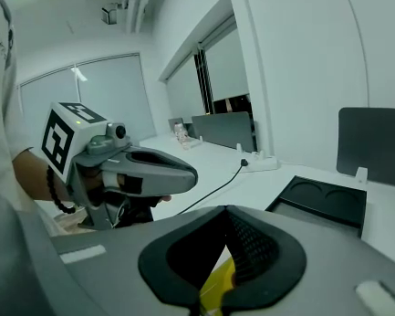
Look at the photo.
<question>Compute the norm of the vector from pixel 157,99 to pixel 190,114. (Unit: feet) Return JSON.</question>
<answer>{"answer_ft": 3.3}</answer>
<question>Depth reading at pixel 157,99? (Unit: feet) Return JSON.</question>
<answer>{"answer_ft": 8.1}</answer>
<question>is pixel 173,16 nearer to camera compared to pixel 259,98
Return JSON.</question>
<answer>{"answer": false}</answer>
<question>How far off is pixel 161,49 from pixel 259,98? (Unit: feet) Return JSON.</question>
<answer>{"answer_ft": 6.7}</answer>
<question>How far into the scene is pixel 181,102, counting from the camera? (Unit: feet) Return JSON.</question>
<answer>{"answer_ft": 6.6}</answer>
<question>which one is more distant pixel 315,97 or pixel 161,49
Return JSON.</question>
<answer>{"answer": "pixel 161,49"}</answer>
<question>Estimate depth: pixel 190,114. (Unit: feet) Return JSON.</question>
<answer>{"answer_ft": 6.3}</answer>
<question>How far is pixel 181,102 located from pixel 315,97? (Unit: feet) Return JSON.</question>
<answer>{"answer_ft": 6.2}</answer>
